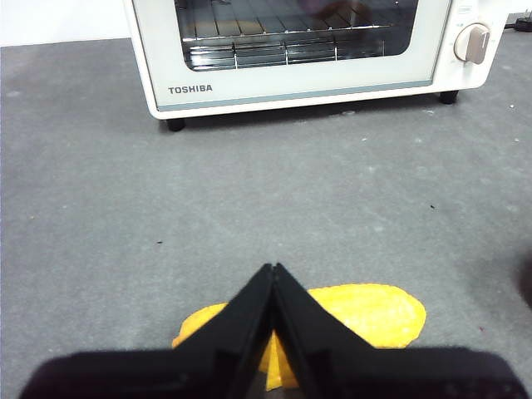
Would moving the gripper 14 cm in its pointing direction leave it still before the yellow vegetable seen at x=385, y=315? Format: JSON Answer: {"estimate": false}
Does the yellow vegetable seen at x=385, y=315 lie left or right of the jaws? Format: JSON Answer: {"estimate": "right"}
